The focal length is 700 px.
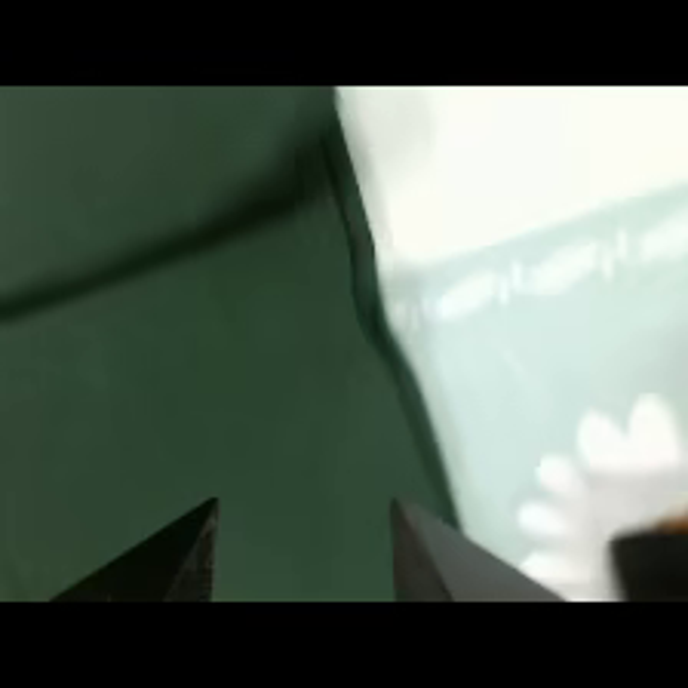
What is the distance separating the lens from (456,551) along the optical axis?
15.6 centimetres

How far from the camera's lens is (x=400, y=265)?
0.901ft

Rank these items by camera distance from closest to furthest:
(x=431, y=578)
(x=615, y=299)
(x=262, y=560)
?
1. (x=431, y=578)
2. (x=615, y=299)
3. (x=262, y=560)

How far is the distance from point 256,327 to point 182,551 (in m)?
0.17

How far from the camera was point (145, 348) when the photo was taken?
0.34m

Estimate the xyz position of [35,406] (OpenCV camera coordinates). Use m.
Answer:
(-0.143, 0.013, 0.381)

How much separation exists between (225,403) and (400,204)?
4.77 inches

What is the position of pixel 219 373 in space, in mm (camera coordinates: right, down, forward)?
(-36, -4, 323)

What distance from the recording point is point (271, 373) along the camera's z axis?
0.31m

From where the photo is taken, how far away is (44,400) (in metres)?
0.38

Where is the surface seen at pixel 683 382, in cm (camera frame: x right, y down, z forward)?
(13.0, 0.0, 23.9)

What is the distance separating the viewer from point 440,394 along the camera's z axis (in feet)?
0.91

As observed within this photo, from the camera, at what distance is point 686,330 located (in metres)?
0.24

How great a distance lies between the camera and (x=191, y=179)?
303 mm

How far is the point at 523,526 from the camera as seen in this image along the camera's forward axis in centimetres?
27.4

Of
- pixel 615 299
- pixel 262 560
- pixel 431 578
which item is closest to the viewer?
pixel 431 578

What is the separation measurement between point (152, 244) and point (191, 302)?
0.107 ft

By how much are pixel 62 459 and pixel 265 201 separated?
0.19m

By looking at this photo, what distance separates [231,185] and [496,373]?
0.436 feet

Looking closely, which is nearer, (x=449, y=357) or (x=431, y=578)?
(x=431, y=578)

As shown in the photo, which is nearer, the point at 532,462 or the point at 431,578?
the point at 431,578

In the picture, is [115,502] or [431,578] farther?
[115,502]

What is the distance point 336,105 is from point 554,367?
0.13 m
